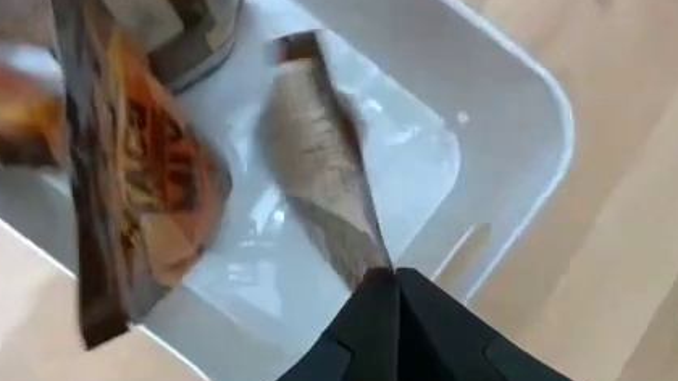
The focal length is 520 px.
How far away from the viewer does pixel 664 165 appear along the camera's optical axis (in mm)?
232

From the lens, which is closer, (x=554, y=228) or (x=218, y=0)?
(x=218, y=0)

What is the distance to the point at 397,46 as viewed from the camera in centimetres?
20.9

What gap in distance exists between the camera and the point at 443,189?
0.740 feet

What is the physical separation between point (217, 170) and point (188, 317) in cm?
5.9

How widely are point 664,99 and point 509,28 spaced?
0.077 metres

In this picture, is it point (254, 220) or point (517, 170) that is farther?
point (254, 220)

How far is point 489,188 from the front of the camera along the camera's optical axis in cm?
19.0

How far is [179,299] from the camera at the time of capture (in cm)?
20.9

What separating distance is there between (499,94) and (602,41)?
86 millimetres

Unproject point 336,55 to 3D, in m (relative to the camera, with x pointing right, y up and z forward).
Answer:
(-0.001, 0.057, 0.224)

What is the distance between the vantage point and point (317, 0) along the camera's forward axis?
0.217m

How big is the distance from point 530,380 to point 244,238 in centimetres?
17.0

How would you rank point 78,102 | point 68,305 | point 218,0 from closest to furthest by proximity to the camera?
point 78,102 < point 218,0 < point 68,305

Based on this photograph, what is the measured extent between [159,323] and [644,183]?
212 mm

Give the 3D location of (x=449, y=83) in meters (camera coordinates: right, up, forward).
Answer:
(0.044, 0.042, 0.208)

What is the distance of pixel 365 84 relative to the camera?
225 mm

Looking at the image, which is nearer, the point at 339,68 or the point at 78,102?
the point at 78,102

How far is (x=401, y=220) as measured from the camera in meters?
0.224

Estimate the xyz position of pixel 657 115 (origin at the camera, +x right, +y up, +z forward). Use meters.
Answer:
(0.142, 0.033, 0.233)

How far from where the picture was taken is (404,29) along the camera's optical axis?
0.197m

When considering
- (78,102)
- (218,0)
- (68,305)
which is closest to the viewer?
(78,102)

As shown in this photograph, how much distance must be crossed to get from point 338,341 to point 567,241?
7.39 inches
